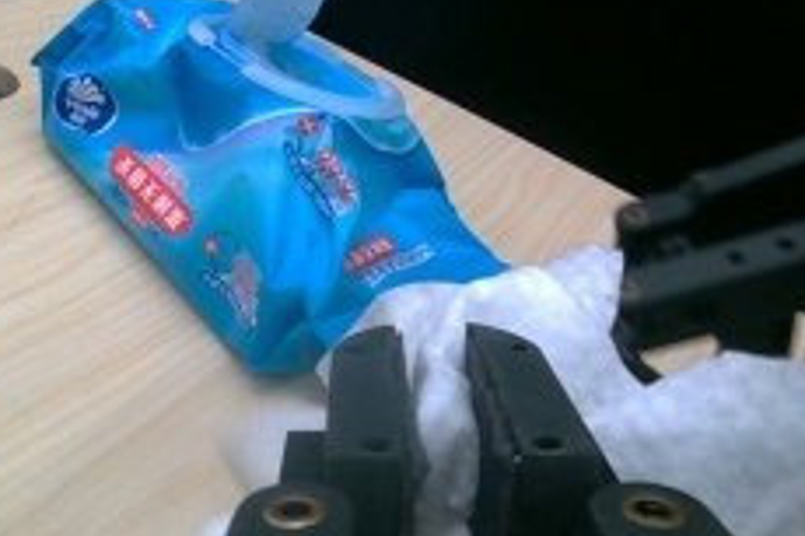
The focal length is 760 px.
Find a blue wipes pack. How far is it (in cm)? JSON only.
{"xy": [250, 155], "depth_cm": 27.4}
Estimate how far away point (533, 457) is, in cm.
7.6
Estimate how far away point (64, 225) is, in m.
0.320
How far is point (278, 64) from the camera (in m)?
0.330
